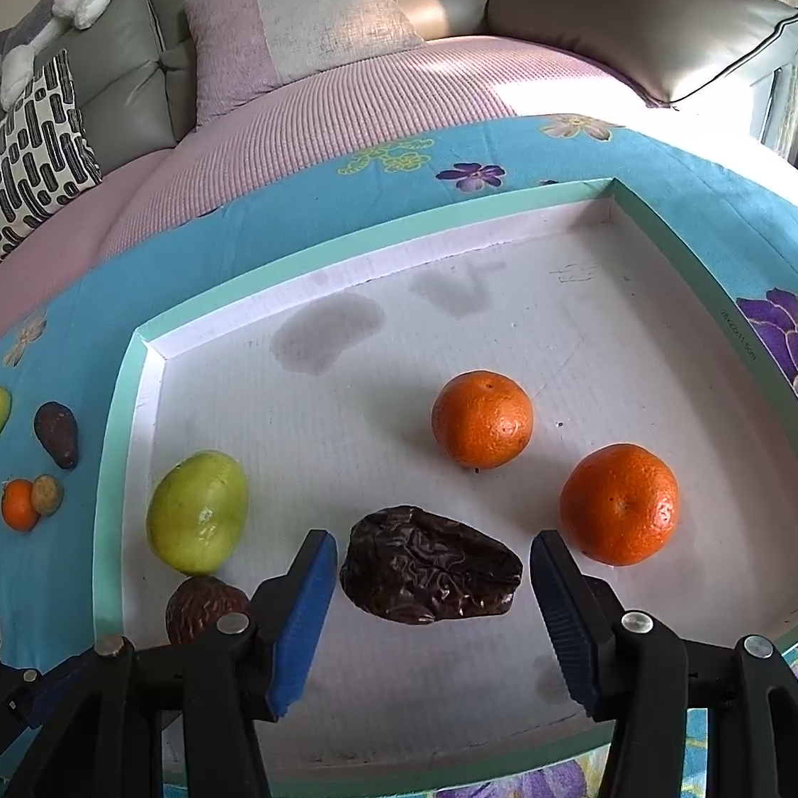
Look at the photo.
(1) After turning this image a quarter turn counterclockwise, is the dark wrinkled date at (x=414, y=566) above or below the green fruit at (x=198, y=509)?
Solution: above
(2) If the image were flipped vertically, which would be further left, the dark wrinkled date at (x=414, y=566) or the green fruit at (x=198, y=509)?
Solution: the green fruit
